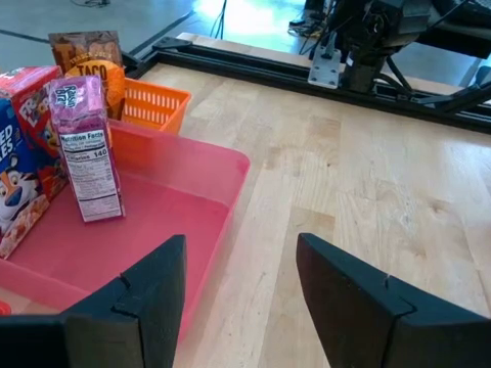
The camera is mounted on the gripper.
Which side of the image centre has room free of the purple packet near (78, 107), left or right?
=> right
If you faced the camera, which of your ears, left or right, would be nearer to the red box near (18, 86)?
=> right
